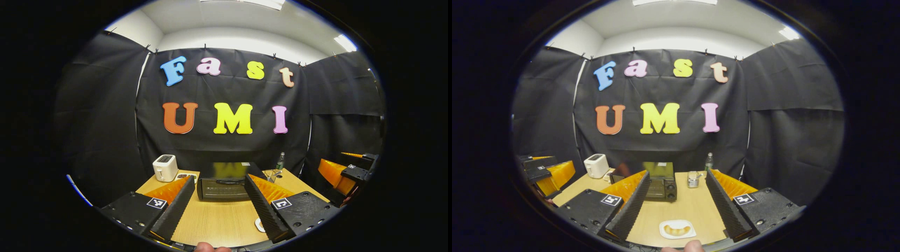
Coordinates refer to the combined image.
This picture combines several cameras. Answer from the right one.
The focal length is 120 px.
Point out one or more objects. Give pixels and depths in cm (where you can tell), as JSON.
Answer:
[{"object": "oven", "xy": [658, 182], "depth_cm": 47.6}, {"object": "small white plate", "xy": [666, 225]}]

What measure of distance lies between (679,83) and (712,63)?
0.561 m

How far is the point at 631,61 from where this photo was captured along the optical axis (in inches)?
36.37

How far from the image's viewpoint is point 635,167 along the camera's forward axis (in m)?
0.597

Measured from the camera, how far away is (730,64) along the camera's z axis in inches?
42.75

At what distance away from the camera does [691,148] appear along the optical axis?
1.009 metres

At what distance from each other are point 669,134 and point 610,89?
0.758 m

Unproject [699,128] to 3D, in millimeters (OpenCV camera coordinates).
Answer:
(218, 5, 1022)

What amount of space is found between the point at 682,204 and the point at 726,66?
5.158 feet

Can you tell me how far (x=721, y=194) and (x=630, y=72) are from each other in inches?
47.65

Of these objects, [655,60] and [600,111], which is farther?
[655,60]

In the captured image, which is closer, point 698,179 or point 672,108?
point 698,179

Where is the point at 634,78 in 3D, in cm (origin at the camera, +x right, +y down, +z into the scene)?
(-41.0, -55.1, 94.8)

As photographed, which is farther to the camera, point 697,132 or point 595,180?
point 697,132

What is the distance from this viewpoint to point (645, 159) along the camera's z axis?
974 mm

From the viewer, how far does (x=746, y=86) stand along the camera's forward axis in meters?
1.051

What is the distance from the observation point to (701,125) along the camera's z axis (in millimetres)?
1025

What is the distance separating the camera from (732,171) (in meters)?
1.071
